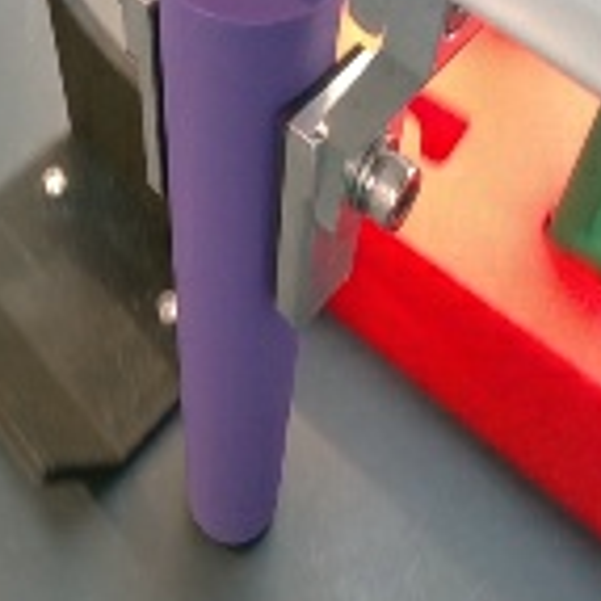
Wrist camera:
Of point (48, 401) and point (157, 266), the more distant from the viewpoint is point (157, 266).
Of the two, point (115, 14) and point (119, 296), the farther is point (115, 14).
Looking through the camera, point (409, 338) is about 251 mm away.
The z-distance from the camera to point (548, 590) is 228 mm.
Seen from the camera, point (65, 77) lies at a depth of 283 mm.
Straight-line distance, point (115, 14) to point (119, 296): 155 mm.
